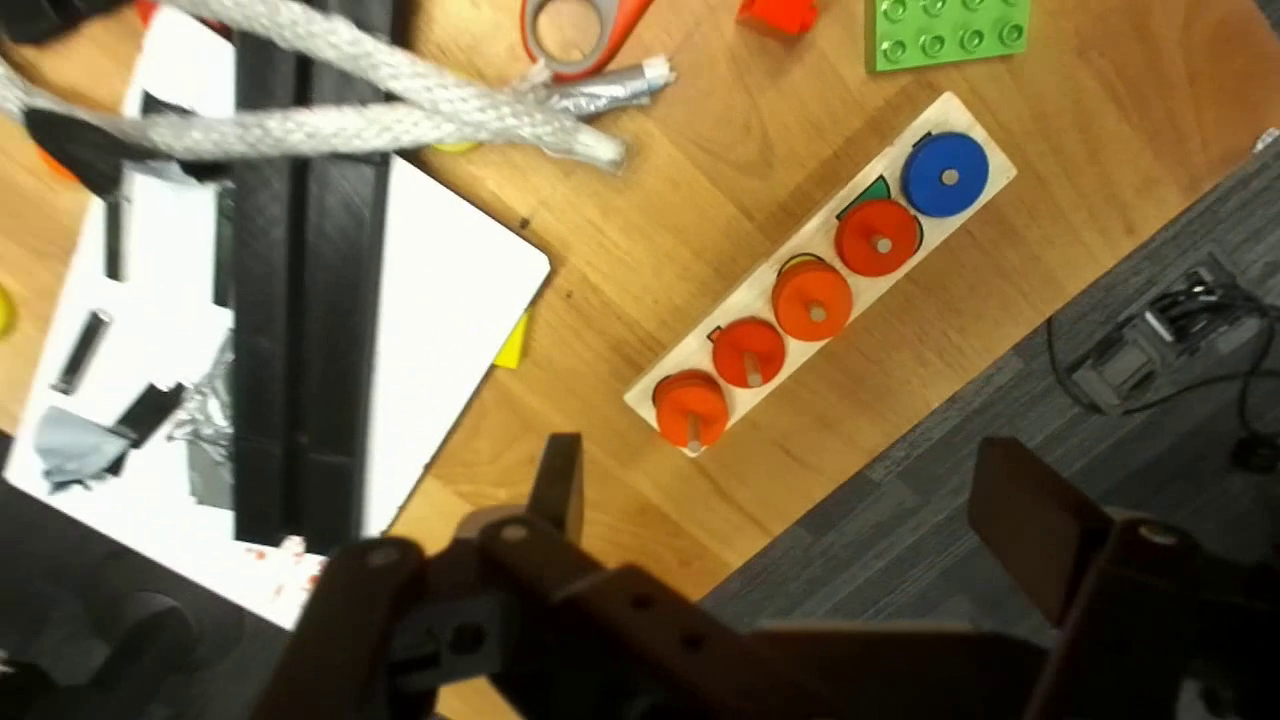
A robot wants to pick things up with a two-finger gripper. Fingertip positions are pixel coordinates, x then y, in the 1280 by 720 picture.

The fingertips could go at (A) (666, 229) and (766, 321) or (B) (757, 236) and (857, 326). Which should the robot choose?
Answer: B

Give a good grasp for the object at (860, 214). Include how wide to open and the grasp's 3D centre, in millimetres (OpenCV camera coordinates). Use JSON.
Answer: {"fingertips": [[746, 246], [841, 338]], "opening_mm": 71, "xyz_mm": [77, -36, 372]}

